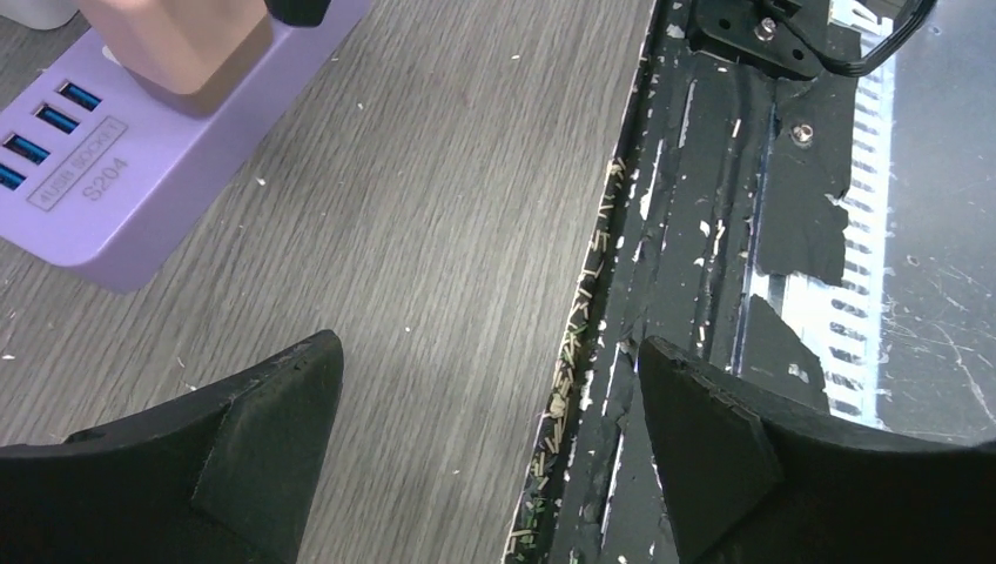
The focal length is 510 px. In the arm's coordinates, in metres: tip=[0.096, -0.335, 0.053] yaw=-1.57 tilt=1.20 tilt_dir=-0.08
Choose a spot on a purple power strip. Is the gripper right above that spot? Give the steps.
Purple power strip: at (105, 206)
Going straight down, the gripper lands at: (471, 367)
Offset right in the image ≈ -0.114 m
Offset up in the image ≈ 0.039 m
Image right, in the arm's axes = (cos(yaw), sin(yaw)) = (cos(-1.57), sin(-1.57)) = (0.001, -1.000)
Image up, in the arm's axes = (-sin(yaw), cos(yaw)) = (1.000, 0.001)
Move = offset right × image right + offset up × image up = -0.114 × (0.001, -1.000) + 0.039 × (1.000, 0.001) = (0.039, 0.114) m
New position = tip + move = (0.096, -0.335) + (0.039, 0.114) = (0.135, -0.221) m
Distance to move = √(0.039² + 0.114²) = 0.120 m
Lined up (within 0.02 m)? 0.120 ≥ 0.02, so no
